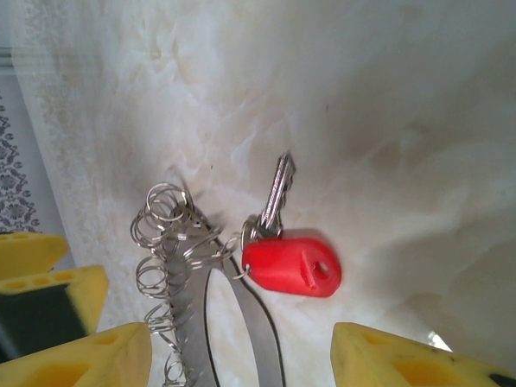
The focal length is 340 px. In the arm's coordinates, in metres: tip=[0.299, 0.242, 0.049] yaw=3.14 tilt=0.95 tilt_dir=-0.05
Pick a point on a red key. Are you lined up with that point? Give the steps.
Red key: pixel (291, 266)
Going straight down, the gripper lands at: (327, 293)
Offset right in the picture ≈ -0.013 m
Offset up in the picture ≈ 0.005 m
Picture right, in the arm's axes = (cos(yaw), sin(yaw)) = (cos(3.14), sin(3.14)) = (-1.000, 0.002)
Picture up, in the arm's axes = (-sin(yaw), cos(yaw)) = (-0.002, -1.000)
Move = offset right × picture right + offset up × picture up = -0.013 × (-1.000, 0.002) + 0.005 × (-0.002, -1.000) = (0.013, -0.005) m
Target = tip + move = (0.299, 0.242) + (0.013, -0.005) = (0.312, 0.237) m
Length of the move = √(0.013² + (-0.005)²) = 0.014 m
Lined up (within 0.02 m)? 0.014 < 0.02, so yes
